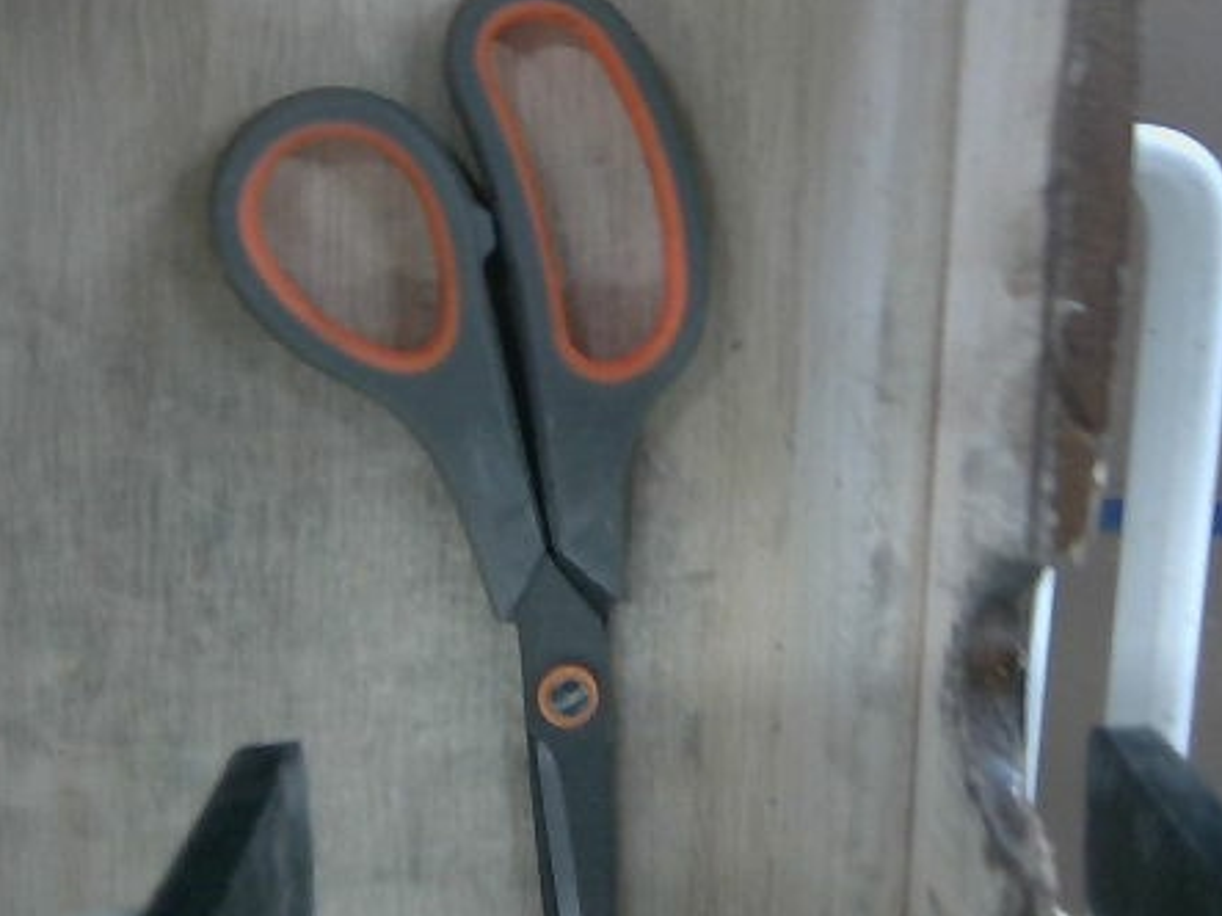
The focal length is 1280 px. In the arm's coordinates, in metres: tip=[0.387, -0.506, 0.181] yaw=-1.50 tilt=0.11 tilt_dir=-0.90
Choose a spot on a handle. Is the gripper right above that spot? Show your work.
Handle: at (597, 398)
Spot straight below the gripper: (631, 623)
Error right in the image ≈ -0.006 m
Error up in the image ≈ 0.041 m
Image right, in the arm's axes = (cos(yaw), sin(yaw)) = (cos(-1.50), sin(-1.50)) = (0.071, -0.997)
Image up, in the arm's axes = (-sin(yaw), cos(yaw)) = (0.997, 0.071)
Move = error right × image right + error up × image up = -0.006 × (0.071, -0.997) + 0.041 × (0.997, 0.071) = (0.040, 0.009) m
Target = tip + move = (0.387, -0.506) + (0.040, 0.009) = (0.427, -0.497) m
Length of the move = √(0.040² + 0.009²) = 0.041 m
Lined up (within 0.02 m)? 0.041 ≥ 0.02, so no
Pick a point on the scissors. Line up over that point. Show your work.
Scissors: at (536, 459)
Spot straight below the gripper: (631, 623)
Error right in the image ≈ -0.016 m
Error up in the image ≈ 0.030 m
Image right, in the arm's axes = (cos(yaw), sin(yaw)) = (cos(-1.50), sin(-1.50)) = (0.071, -0.997)
Image up, in the arm's axes = (-sin(yaw), cos(yaw)) = (0.997, 0.071)
Move = error right × image right + error up × image up = -0.016 × (0.071, -0.997) + 0.030 × (0.997, 0.071) = (0.029, 0.018) m
Target = tip + move = (0.387, -0.506) + (0.029, 0.018) = (0.416, -0.488) m
Length of the move = √(0.029² + 0.018²) = 0.034 m
Lined up already (within 0.02 m)? 0.034 ≥ 0.02, so no
